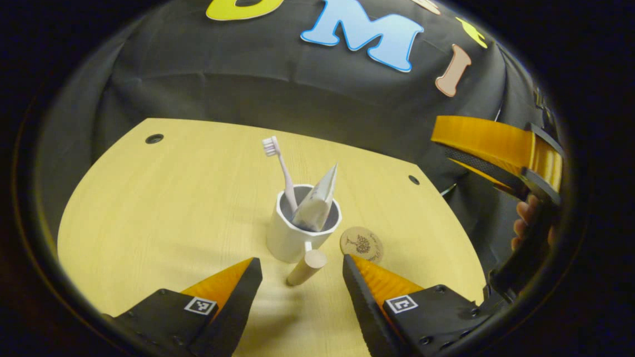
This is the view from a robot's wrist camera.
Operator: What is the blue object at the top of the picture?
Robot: It is a large letter M on the dark backdrop.
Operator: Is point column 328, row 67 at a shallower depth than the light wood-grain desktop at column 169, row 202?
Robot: no
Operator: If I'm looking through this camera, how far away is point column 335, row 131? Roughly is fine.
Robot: 70 cm
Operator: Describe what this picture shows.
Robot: A gripper with black and orange fingers reaches toward a white cup holding a toothbrush and a pale tube on a light wooden table, with a round coaster nearby and colourful letters on a dark backdrop behind.
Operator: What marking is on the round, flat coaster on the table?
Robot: It has a dark printed design on its light brown surface.
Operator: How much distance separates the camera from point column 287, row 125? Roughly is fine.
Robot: 65 cm
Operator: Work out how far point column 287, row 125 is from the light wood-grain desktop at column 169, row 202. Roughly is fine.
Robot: 52 cm
